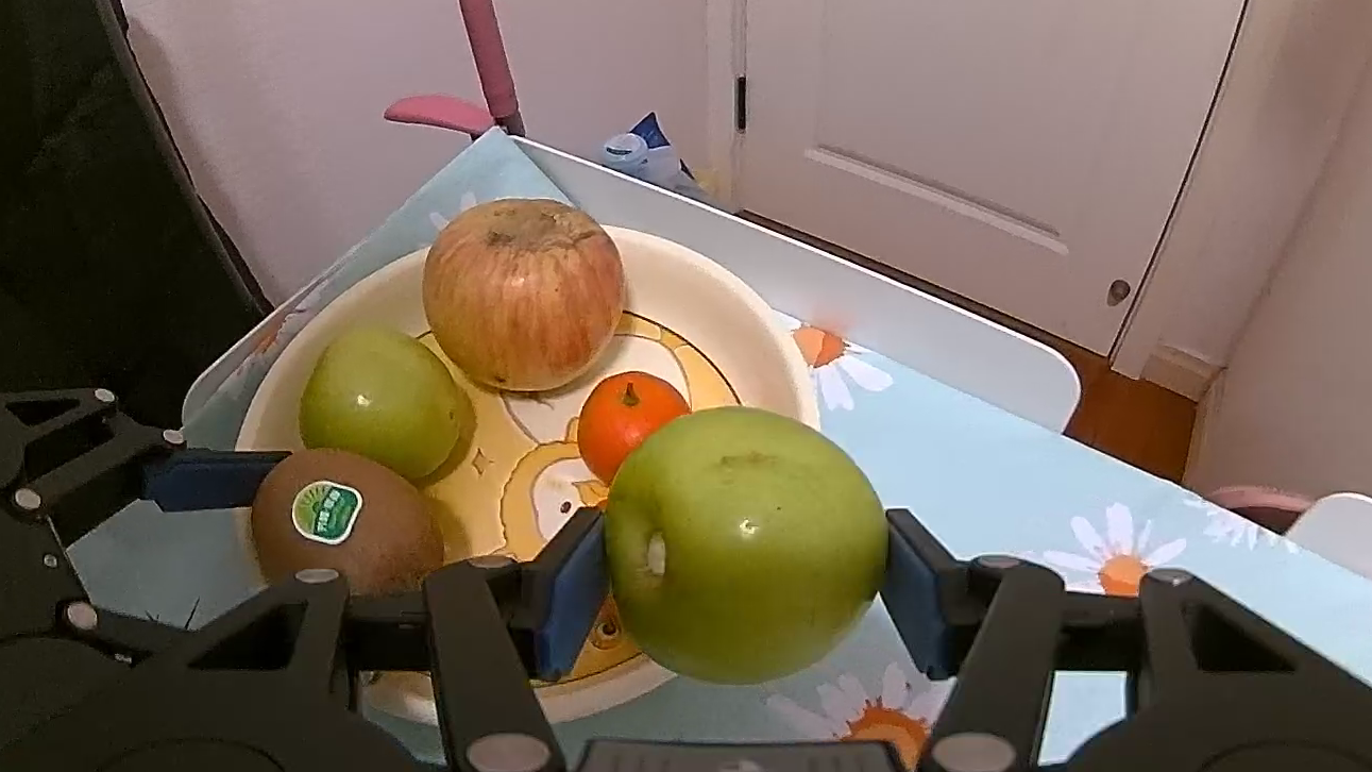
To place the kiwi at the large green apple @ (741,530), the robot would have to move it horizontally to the right in the image.
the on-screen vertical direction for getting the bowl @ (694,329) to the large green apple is down
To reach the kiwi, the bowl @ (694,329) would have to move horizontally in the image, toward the left.
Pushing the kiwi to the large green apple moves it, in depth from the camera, closer
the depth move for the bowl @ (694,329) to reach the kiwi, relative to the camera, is closer
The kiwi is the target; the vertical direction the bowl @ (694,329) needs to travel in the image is down.
